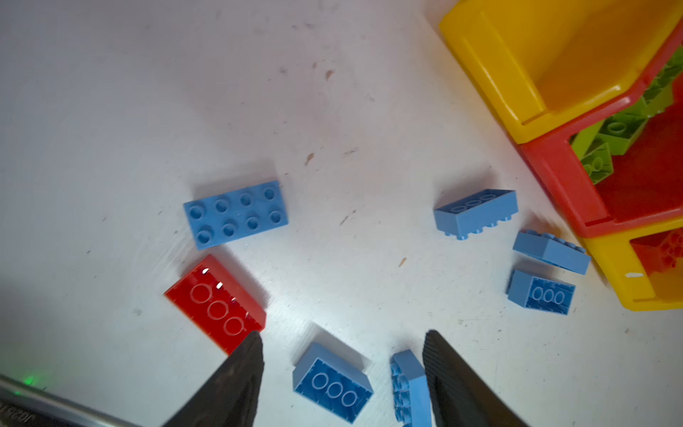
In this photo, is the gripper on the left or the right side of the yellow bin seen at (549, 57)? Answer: left
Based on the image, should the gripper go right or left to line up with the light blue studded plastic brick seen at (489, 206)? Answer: right
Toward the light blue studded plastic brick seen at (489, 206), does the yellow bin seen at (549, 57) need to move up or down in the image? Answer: down
